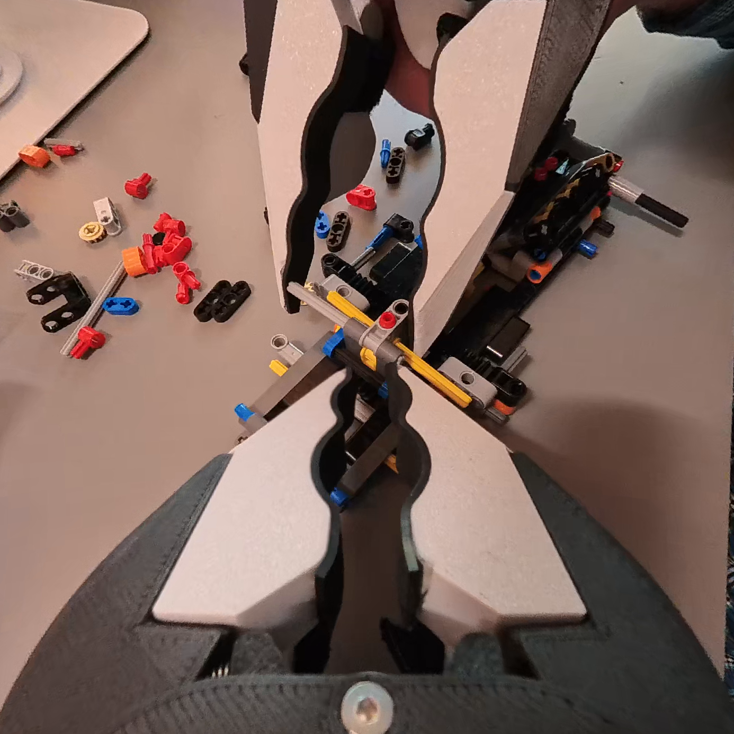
Compared to point 263,433, how much farther from the lens is point 704,129?
[a] 146 mm [b] 30 mm [c] 67 mm [d] 320 mm
a
Where along the depth axis is point 24,69, counting from the camera?
[a] 313 mm [b] 199 mm
a
Please report the distance between the lens and point 295,264.
[a] 65 mm [b] 168 mm [c] 104 mm [d] 272 mm
b
Please estimate how far point 435,403 lies from point 704,129.
[a] 252 mm [b] 444 mm [c] 783 mm
a
